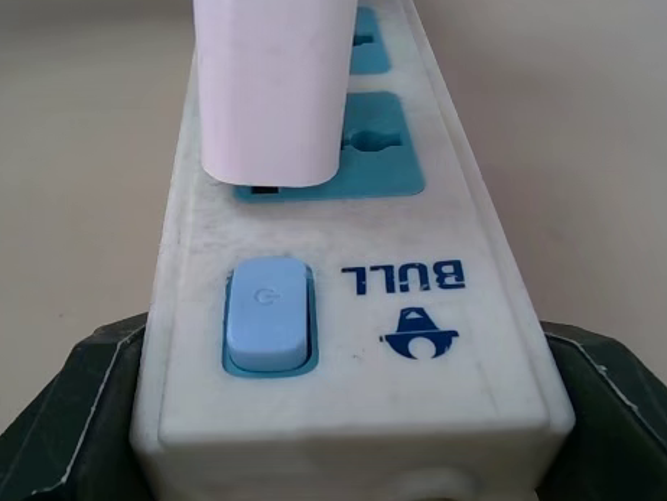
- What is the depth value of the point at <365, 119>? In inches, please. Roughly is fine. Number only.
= 4
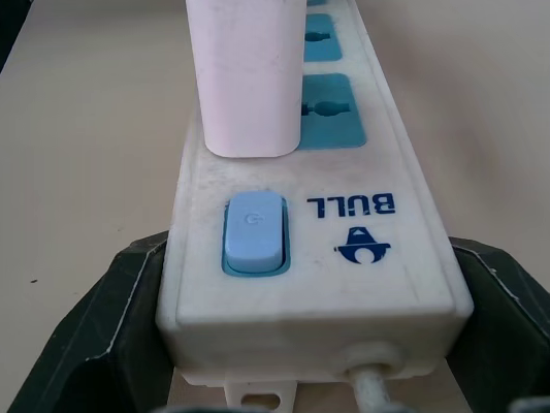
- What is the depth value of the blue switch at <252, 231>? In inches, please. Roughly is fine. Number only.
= 3
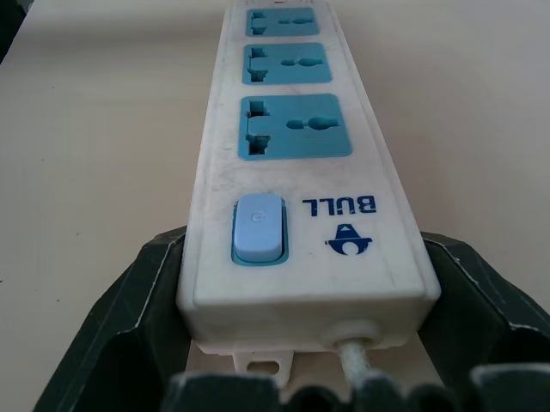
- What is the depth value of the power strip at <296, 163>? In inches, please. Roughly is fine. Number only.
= 3
